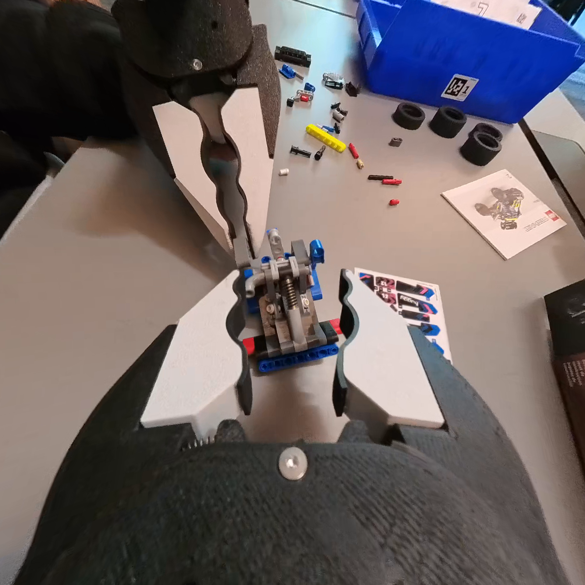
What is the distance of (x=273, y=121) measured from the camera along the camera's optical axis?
15.3 centimetres

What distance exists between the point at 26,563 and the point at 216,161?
28.6 centimetres

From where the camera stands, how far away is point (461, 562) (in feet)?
0.13

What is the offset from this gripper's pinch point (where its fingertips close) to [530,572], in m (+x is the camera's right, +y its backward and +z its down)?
(0.038, 0.114, 0.059)

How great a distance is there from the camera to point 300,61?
37.6cm

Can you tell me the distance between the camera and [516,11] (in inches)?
16.02

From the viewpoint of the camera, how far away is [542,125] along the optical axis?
438 mm

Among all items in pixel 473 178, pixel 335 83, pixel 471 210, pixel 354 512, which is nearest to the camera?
pixel 354 512

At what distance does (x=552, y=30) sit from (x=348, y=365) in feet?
2.17

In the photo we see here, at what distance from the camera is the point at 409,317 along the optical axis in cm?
21.4

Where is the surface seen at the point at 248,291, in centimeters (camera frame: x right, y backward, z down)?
(-2.8, -15.6, 0.0)

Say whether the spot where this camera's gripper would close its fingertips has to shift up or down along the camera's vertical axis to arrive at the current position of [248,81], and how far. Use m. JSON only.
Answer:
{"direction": "up", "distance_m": 0.113}

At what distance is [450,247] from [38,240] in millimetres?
370

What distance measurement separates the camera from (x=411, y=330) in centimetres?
8.9

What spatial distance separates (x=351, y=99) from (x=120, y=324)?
420mm

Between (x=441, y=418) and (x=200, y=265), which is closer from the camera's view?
(x=441, y=418)

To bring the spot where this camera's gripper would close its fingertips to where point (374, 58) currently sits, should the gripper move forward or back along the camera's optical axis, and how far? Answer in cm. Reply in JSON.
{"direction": "forward", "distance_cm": 19.1}

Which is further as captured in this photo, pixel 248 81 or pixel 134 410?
pixel 248 81

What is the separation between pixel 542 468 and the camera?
177 millimetres

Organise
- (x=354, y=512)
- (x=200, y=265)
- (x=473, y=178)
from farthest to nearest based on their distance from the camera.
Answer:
(x=473, y=178) > (x=200, y=265) > (x=354, y=512)

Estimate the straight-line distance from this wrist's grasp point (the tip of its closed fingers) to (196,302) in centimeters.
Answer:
8.4

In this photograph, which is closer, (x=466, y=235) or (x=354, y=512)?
(x=354, y=512)

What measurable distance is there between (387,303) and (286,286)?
0.11 meters

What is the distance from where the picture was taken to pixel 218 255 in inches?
8.22

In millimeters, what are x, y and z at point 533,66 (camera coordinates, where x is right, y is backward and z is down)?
(337, -343, -316)

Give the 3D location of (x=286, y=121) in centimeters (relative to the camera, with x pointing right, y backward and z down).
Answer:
(-0.8, -31.2, -21.8)
